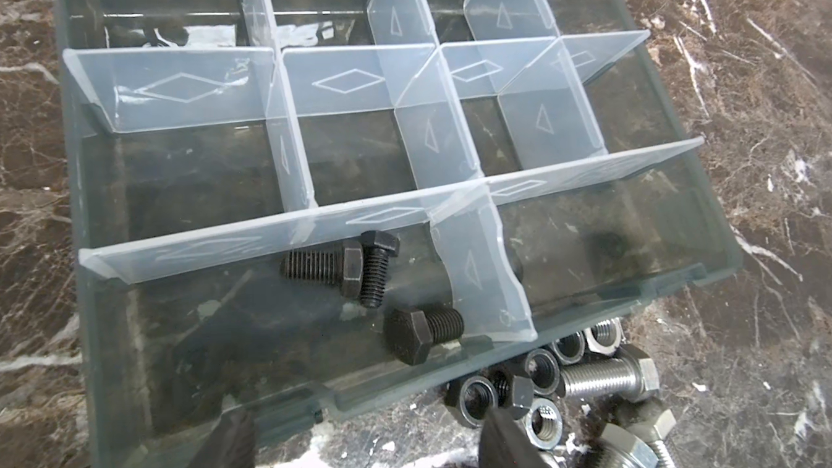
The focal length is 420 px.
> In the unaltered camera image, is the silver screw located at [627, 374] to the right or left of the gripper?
right
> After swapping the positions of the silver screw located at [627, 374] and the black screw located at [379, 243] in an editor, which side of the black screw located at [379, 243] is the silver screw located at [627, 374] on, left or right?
left
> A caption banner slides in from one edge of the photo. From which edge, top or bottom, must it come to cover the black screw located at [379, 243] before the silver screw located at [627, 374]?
top
